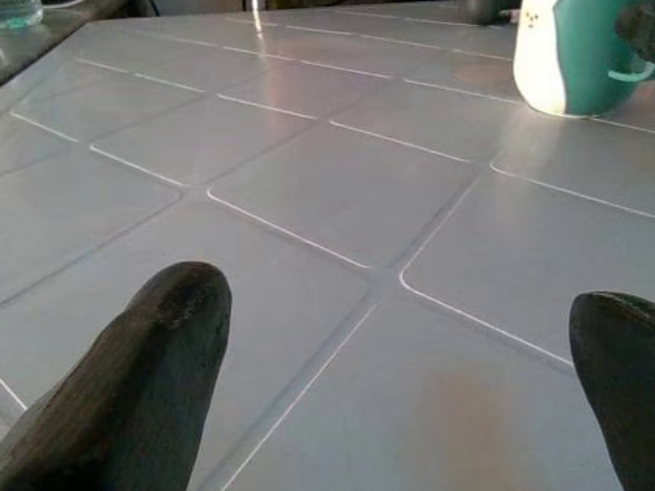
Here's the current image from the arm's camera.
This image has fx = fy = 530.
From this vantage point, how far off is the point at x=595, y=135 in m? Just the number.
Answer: 0.288
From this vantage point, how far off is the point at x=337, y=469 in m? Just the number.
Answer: 0.122
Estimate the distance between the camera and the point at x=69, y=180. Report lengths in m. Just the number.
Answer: 0.269
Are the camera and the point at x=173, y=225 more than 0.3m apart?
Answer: no
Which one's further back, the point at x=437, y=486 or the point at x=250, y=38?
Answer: point at x=250, y=38
